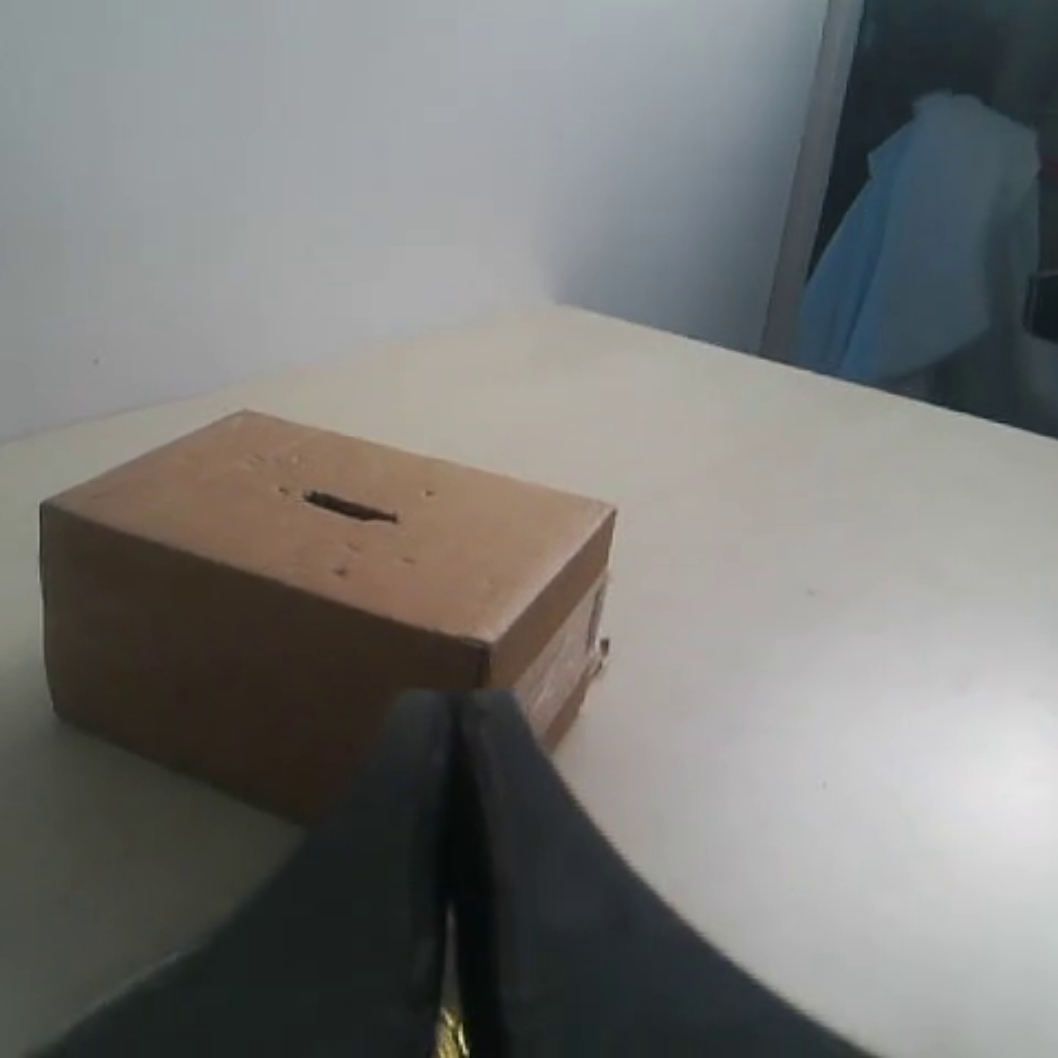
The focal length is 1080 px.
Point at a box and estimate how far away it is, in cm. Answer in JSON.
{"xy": [305, 596], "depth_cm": 37.2}
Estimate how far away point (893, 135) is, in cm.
179.0
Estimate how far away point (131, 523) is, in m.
0.405
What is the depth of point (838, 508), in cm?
70.9
